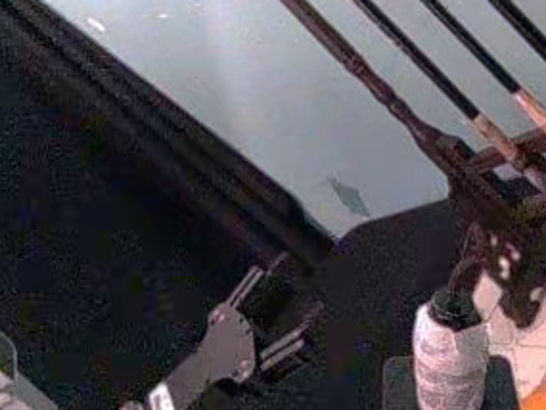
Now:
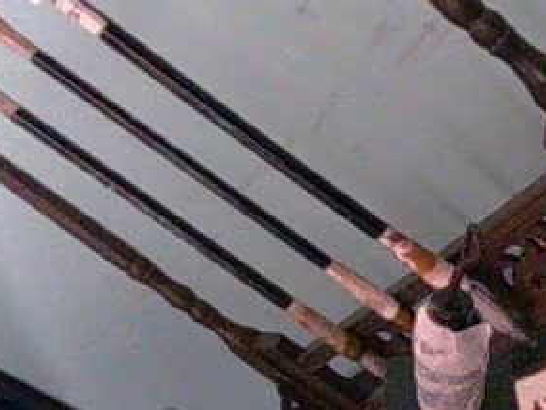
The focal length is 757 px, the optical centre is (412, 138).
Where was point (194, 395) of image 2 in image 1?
[356, 172]
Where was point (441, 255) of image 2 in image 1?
out of view
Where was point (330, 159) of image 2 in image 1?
out of view
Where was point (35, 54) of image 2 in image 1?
out of view
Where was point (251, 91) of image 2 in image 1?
out of view
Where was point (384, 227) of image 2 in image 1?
out of view
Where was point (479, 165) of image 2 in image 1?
out of view
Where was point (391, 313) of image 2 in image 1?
out of view
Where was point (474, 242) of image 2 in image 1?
out of view
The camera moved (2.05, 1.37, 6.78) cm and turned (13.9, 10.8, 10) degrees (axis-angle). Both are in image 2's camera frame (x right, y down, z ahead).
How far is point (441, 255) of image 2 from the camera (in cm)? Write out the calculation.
In image 1: out of view, so can't triangulate
Estimated depth: about 32.6 cm
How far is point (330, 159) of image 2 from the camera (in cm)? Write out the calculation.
In image 1: out of view, so can't triangulate
Estimated depth: about 48.8 cm
